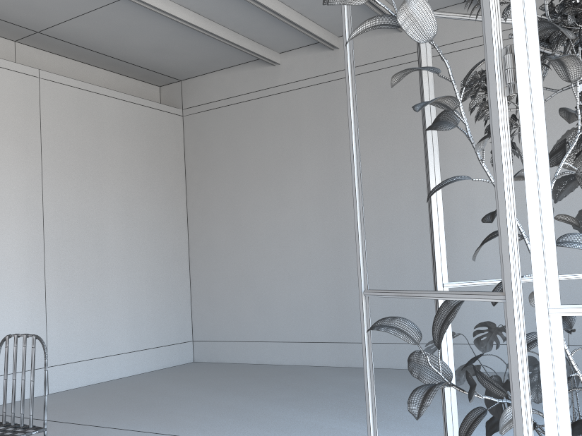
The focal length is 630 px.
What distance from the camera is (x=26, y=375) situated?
7075 millimetres

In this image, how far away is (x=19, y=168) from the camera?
286 inches

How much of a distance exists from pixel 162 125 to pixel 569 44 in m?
7.87

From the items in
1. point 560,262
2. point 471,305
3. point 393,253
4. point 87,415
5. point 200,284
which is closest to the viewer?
point 87,415

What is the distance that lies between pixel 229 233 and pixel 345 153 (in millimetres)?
2148

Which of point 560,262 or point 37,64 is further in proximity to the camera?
point 37,64

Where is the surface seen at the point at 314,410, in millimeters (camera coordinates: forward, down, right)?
(5588, 1736, 213)

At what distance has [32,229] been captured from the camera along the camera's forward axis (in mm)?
7327

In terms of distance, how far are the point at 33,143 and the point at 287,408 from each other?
4.35 m

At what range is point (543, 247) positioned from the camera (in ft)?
4.25

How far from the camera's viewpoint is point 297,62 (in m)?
8.65

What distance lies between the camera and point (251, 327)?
29.1 feet

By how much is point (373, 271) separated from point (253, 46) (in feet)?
10.9

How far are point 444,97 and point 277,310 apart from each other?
733cm

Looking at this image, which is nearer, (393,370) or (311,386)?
(311,386)

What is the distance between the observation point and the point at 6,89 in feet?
23.7

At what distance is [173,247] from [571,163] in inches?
302

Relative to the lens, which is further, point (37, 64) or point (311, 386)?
point (37, 64)

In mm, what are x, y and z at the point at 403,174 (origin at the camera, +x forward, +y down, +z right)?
(7732, -536, 1393)

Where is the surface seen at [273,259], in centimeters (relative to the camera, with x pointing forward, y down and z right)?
(871, 58, -24)

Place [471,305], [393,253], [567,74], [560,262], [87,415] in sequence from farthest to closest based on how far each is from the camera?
1. [393,253]
2. [471,305]
3. [560,262]
4. [87,415]
5. [567,74]

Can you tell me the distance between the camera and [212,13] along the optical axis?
737 centimetres

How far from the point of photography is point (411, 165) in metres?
7.68
